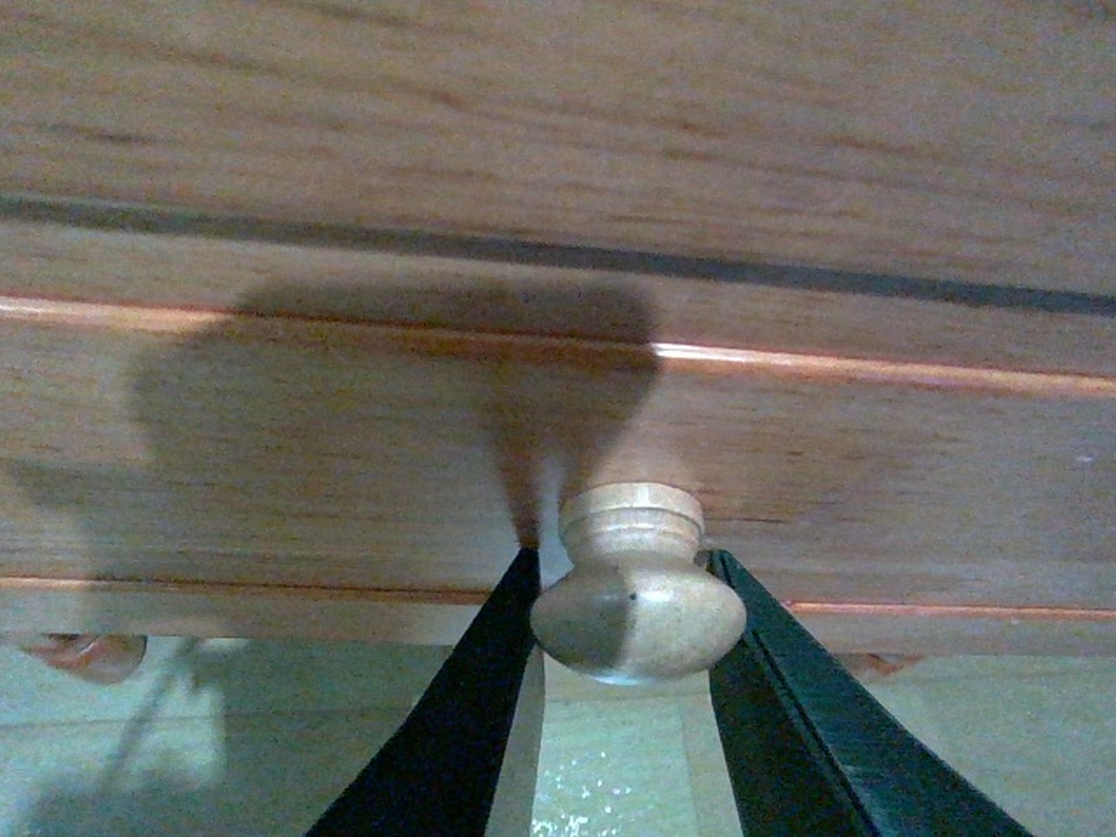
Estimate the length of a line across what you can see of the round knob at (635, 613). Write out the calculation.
Actual size ~ 2.2 cm
Edges: (583, 494), (665, 679)
Size in pixels = sqrt((665 - 583)**2 + (679 - 494)**2) = 202 px
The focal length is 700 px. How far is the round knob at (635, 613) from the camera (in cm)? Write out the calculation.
Depth = focal length * actual size / size in pixels = 700 * 2.2 / 202 = 7.6 cm
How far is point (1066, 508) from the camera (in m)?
0.09
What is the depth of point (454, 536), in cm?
9.2
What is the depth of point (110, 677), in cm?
35.9
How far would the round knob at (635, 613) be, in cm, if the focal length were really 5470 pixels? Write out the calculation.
Depth = focal length * actual size / size in pixels = 5470 * 2.2 / 202 = 59.6 cm
